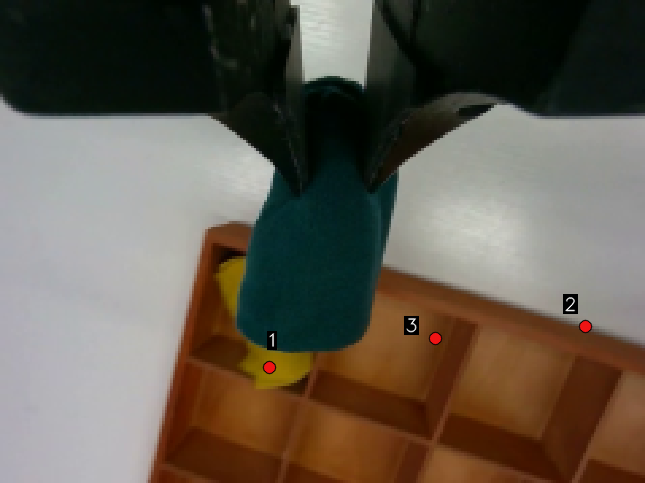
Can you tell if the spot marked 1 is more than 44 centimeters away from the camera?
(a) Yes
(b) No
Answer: (b)
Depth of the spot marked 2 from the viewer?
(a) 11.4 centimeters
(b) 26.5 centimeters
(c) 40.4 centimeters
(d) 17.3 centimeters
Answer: (b)
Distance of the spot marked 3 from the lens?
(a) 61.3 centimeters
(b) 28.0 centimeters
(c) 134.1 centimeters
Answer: (b)
